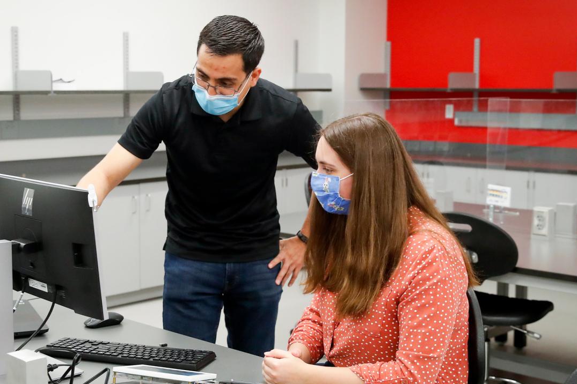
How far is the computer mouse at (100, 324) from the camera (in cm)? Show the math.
Edges: (84, 323), (123, 317)
Physical size ≈ 10.8 cm
Size in pixels = sqrt((123 - 84)^2 + (323 - 317)^2) = 39 px
Focal length ≈ 720 px
Distance = focal length * physical size / size in pixels = 720 * 10.8 / 39 = 199.4 cm
